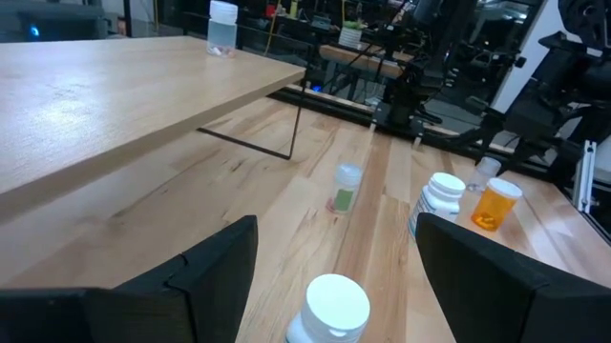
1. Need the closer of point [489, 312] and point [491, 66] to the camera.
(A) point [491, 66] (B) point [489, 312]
B
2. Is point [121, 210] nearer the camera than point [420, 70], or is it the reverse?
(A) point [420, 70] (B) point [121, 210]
B
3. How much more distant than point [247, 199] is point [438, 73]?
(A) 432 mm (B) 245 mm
B
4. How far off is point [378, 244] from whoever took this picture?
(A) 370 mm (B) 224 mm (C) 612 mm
A
